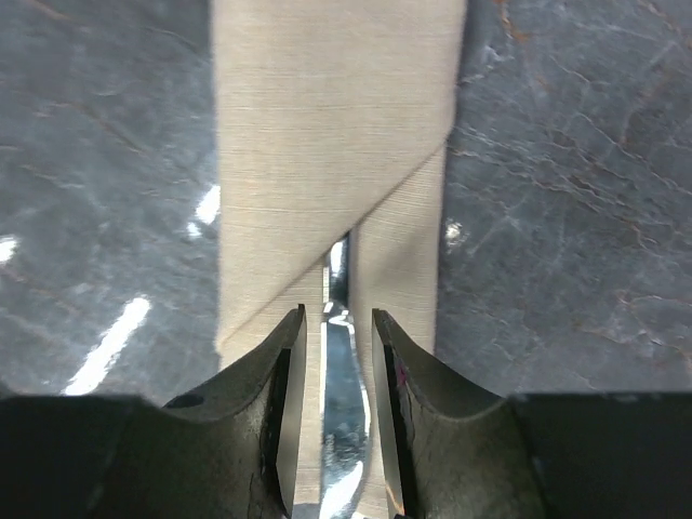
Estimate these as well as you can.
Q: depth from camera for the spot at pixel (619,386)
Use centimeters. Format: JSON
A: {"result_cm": 18.1}
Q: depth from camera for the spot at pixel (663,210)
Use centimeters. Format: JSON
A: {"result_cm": 15.8}
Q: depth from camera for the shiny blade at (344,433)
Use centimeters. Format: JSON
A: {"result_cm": 18.2}
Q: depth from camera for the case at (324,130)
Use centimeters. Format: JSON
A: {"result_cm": 14.2}
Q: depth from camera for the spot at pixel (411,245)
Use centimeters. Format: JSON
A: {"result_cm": 15.5}
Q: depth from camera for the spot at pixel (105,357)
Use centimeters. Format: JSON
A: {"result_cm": 21.7}
